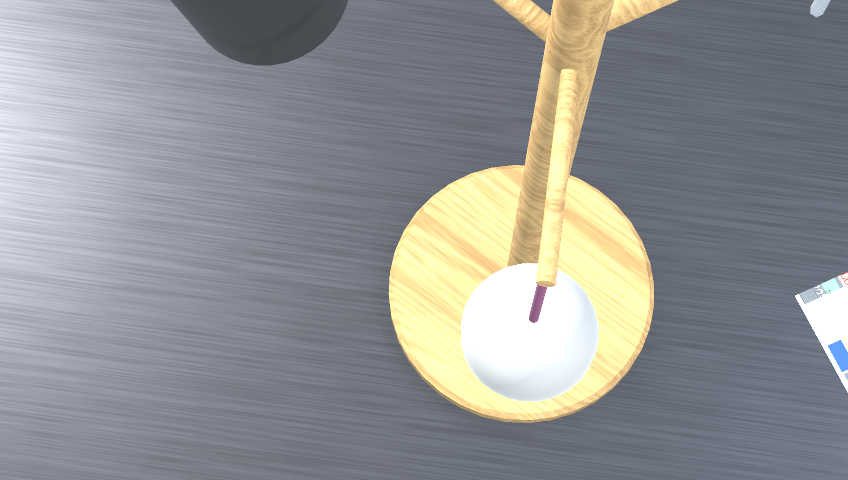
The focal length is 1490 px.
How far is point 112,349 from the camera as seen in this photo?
838 millimetres

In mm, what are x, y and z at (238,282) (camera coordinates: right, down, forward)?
(-106, 24, 850)

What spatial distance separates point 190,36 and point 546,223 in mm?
440

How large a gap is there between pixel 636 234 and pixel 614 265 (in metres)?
0.02

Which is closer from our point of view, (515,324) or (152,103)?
(515,324)

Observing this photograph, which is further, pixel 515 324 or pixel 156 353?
pixel 156 353

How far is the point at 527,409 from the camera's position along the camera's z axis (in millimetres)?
813

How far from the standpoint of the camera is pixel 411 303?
0.83 meters

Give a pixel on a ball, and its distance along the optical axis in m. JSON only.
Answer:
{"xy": [525, 344], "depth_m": 0.583}

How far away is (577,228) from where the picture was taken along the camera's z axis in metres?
0.84

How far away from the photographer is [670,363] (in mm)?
835

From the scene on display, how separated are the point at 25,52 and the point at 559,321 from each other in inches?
17.74

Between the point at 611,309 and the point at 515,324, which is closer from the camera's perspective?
the point at 515,324

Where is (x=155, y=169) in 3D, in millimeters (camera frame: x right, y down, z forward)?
(-157, -41, 872)

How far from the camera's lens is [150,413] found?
82.7cm

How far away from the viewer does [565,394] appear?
0.81m

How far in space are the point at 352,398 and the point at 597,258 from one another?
15.9 cm

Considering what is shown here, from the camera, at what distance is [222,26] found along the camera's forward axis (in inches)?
23.20
